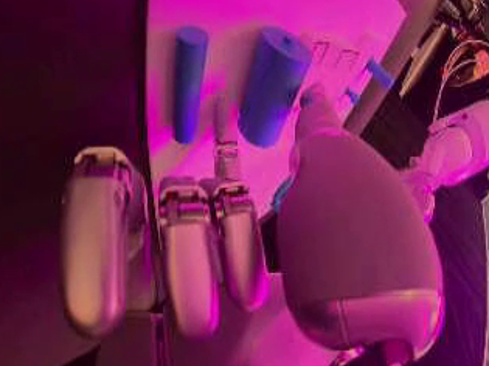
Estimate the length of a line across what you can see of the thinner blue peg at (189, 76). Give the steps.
Physical size: about 5.0 cm
Edge pixels: (186, 143), (192, 27)
Size in pixels = sqrt((192 - 186)^2 + (143 - 27)^2) = 116 px
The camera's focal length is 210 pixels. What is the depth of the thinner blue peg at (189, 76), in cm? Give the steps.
Distance from the camera = focal length * physical size / size in pixels = 210 * 5.0 / 116 = 9.1 cm
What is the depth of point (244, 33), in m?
0.113
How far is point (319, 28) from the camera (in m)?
0.156
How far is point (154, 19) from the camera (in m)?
0.073
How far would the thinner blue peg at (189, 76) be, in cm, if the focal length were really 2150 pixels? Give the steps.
Distance from the camera = focal length * physical size / size in pixels = 2150 * 5.0 / 116 = 92.7 cm
